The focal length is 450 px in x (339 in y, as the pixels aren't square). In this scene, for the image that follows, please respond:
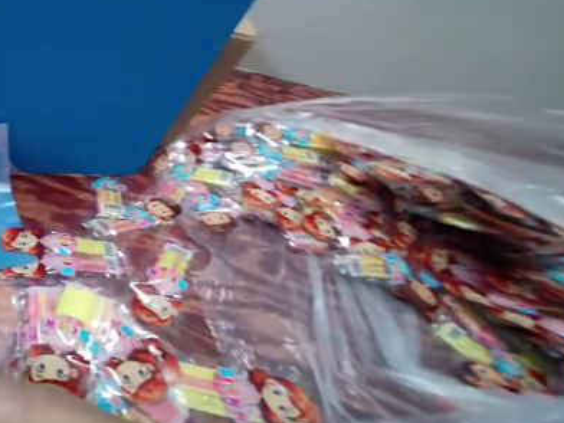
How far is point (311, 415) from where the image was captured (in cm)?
53.8

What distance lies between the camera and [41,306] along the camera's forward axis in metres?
0.439

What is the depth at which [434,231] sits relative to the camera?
849 mm

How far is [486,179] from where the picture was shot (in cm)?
92.0

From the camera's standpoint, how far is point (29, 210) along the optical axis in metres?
0.532

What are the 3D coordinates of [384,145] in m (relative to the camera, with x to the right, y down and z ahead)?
(0.142, -0.139, 0.869)

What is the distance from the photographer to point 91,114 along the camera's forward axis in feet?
1.949

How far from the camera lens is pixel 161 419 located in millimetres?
450

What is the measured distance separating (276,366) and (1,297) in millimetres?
296

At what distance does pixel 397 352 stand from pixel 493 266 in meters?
0.255

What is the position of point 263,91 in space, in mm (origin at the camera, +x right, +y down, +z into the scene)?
(-24, -367, 1168)

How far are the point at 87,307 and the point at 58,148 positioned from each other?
0.301m

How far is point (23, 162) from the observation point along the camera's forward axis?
60.2 centimetres

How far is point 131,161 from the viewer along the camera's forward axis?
2.126 ft

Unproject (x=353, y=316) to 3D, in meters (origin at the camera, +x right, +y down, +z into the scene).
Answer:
(0.065, 0.157, 0.677)
